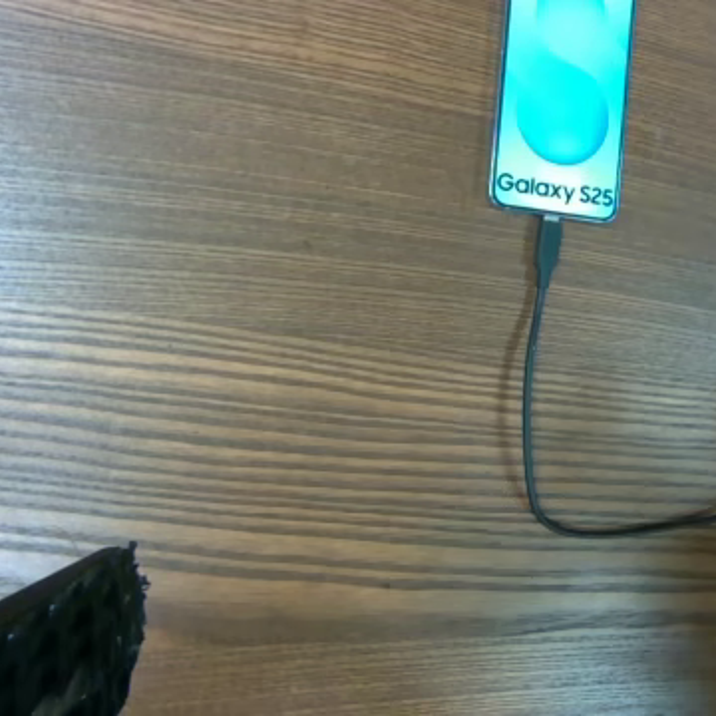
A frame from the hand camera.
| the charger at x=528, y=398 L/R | right |
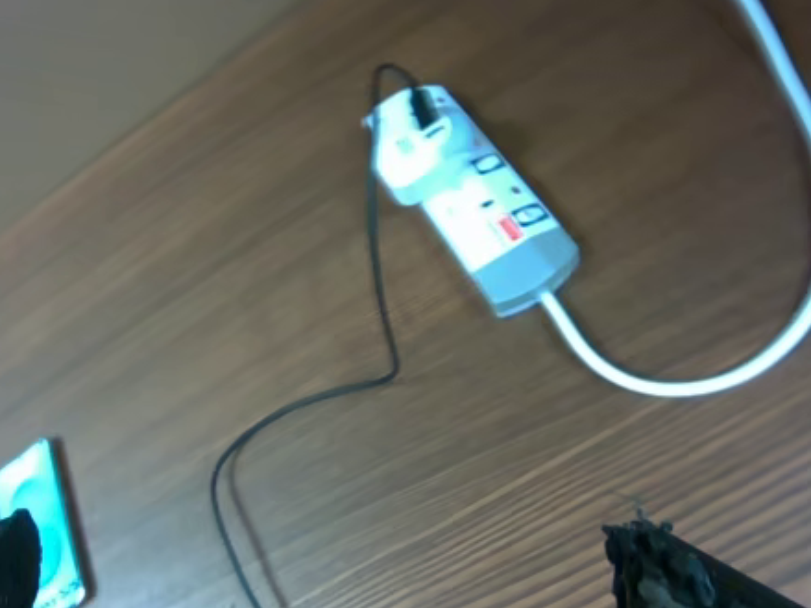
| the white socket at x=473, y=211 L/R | right |
